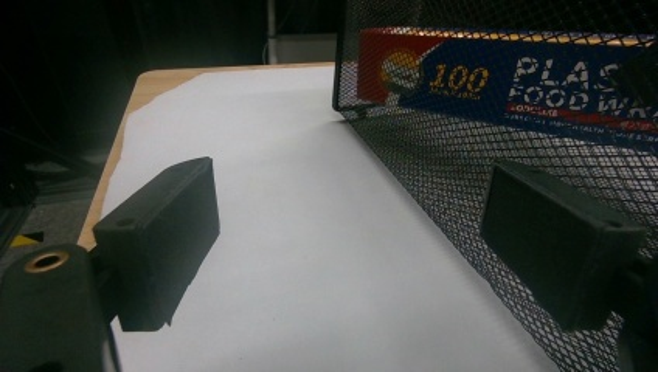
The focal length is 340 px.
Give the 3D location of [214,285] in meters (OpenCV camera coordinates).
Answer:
(-0.060, 0.052, 0.177)

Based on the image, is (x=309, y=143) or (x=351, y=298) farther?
(x=309, y=143)

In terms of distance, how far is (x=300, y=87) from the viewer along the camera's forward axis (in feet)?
1.356

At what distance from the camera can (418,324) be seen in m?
0.165

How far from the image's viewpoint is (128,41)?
124.0cm

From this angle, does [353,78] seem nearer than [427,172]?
No

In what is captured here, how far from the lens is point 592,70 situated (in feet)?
0.579

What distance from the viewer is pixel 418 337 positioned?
0.160 metres

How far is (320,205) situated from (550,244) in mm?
167

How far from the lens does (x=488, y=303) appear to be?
177mm

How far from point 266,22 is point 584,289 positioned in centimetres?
166.8

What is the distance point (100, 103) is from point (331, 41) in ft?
3.570

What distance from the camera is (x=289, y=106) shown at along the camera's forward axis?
36.5cm

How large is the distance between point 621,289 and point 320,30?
1.818 meters

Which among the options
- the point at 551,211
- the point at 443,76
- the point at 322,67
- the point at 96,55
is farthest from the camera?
the point at 96,55

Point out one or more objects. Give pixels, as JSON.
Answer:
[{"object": "box", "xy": [497, 84]}]

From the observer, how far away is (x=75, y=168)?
1.198m

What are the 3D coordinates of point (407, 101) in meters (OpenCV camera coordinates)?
(0.061, -0.066, 0.263)
